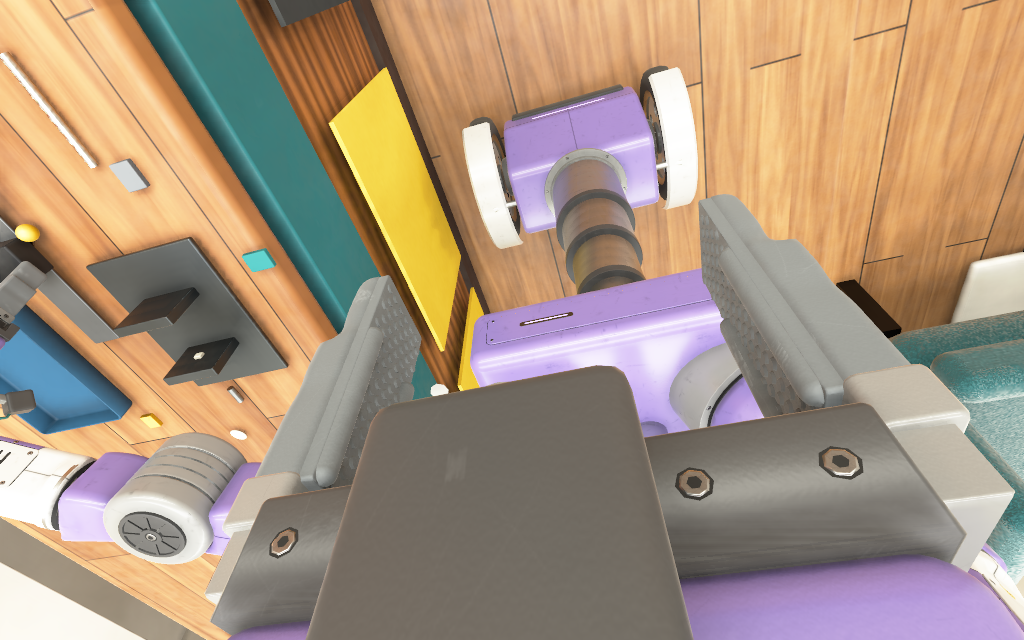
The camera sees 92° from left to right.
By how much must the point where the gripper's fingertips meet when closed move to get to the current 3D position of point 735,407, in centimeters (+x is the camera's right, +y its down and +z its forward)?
(22.1, 10.5, 35.6)

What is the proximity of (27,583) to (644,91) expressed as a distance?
1951 millimetres

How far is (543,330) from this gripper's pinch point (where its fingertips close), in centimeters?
42.2

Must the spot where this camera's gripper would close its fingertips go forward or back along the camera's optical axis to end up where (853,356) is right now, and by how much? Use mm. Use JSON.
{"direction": "back", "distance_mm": 73}

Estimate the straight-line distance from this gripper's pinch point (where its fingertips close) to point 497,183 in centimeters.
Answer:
109.9

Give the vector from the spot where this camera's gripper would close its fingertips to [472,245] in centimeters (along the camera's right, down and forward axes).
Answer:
(-14.7, -24.4, 155.3)

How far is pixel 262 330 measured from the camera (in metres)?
0.710

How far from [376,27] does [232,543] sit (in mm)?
1452

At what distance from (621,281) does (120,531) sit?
67.7 cm

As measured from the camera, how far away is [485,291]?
6.002 feet

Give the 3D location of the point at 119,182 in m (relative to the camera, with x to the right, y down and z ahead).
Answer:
(-0.463, -0.162, 0.583)

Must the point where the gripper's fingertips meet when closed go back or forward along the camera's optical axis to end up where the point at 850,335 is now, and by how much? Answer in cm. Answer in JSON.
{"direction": "back", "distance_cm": 6.9}

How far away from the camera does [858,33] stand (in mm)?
1305

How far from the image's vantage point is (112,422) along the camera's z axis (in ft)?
2.792

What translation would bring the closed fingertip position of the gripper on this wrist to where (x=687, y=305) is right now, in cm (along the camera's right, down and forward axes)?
(18.3, -0.2, 38.8)

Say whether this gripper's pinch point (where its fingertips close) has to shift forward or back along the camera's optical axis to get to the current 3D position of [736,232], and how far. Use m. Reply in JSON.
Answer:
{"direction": "back", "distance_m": 0.034}

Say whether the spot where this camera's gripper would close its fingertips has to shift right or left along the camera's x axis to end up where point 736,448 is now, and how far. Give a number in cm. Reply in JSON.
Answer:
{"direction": "right", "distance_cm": 2.0}

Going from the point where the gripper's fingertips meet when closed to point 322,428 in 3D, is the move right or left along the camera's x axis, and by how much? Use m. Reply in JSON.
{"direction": "left", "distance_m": 0.052}

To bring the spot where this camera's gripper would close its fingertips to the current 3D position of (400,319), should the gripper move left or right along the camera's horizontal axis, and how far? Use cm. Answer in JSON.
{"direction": "left", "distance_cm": 4.6}

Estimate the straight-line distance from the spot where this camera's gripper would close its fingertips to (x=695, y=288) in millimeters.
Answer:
450
